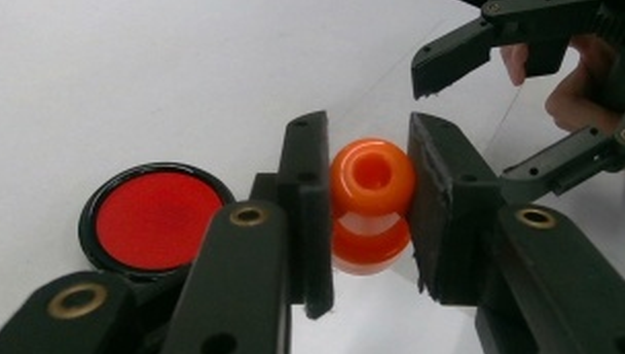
The camera sees the orange stamp at (371,202) at a depth of 10.1 centimetres.
The estimated distance from the orange stamp at (371,202) to the surface at (611,336) is 5.7 centimetres.
Seen from the camera, of the surface at (85,243) and the surface at (116,58) the further one is the surface at (116,58).
The surface at (480,151) appears at a camera distance of 29.7 centimetres.
The picture puts the surface at (496,116) at a depth of 32.8 centimetres.
The extra depth of the surface at (412,169) over the surface at (611,336) is 5.5 centimetres.
The estimated depth of the surface at (212,153) from the camera is 25.6 centimetres.
